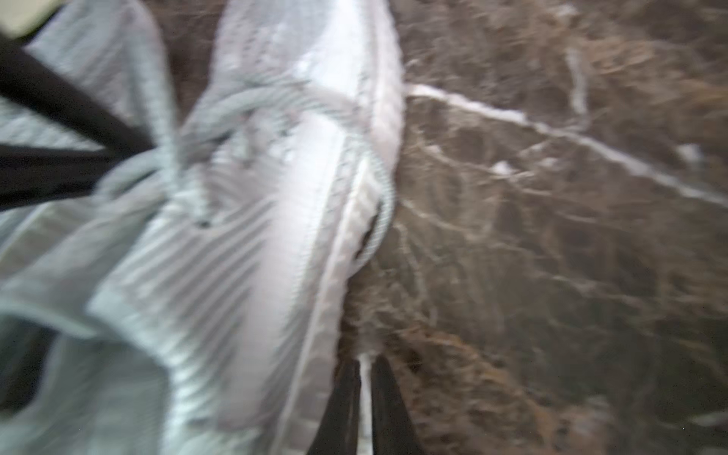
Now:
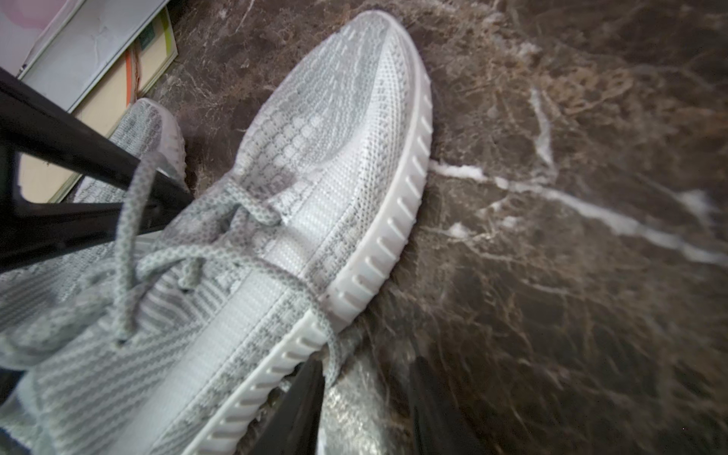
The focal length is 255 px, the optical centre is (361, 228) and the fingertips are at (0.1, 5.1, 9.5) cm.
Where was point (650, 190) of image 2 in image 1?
[659, 142]
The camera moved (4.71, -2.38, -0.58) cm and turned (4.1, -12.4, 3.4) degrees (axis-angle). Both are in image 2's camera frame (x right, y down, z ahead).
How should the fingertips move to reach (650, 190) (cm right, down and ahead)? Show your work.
Match in image 1: (659, 142)
Lens distortion: small
Corrected for the turn = (659, 142) rotated by (-4.1, 12.4, -3.4) degrees = (815, 110)
Parallax in x = 815 - 650 = 165 px
Pixels from centre = 815 - 361 = 454 px
Depth = (focal length × move right - pixels from centre × move ahead) / parallax = (255 × 4.71 - 454 × (-0.58)) / 165 = (1201.05 - (-263.32)) / 165 = 1464.37 / 165 = 8.9 cm
Right of the camera = (x - centre x) × depth / focal length = (650 - 361) × 8.9 / 255 = 10.1 cm
Down from the camera = (y - centre y) × depth / focal length = (190 - 228) × 8.9 / 255 = -1.3 cm
From the fingertips = (right, down, depth) - fingertips = (10.1, -1.3, 8.9) - (0.1, 5.1, 9.5) = (10.0, -6.4, -0.6) cm
Would the fingertips close on that exact spot? no
